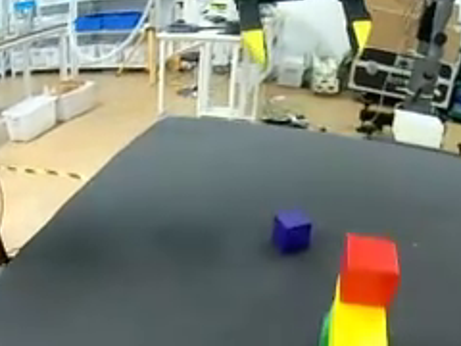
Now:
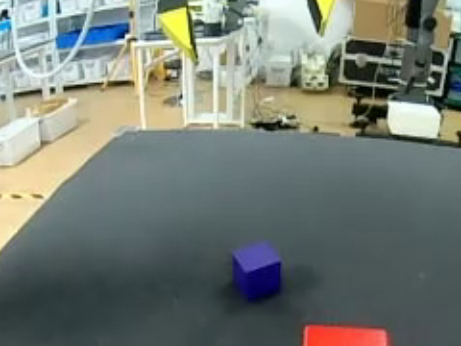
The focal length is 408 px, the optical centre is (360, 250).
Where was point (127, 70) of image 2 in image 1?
[143, 58]
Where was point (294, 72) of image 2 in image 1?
[306, 73]
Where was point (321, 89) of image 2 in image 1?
[331, 92]
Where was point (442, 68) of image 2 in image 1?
[449, 81]
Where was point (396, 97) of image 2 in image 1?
[403, 106]
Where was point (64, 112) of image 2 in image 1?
[80, 93]
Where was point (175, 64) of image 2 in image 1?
[192, 56]
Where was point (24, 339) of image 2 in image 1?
[98, 272]
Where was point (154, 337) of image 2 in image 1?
[213, 275]
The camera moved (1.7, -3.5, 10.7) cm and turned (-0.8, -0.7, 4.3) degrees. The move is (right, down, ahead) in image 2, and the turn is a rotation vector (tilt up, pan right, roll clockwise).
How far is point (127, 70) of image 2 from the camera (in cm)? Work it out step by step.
Same point in image 1: (143, 58)
Lens distortion: too large to triangulate
Depth by eye ≈ 346.1 cm
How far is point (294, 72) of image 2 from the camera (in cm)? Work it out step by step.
Same point in image 1: (306, 73)
Lens distortion: too large to triangulate
Depth by eye ≈ 369.0 cm
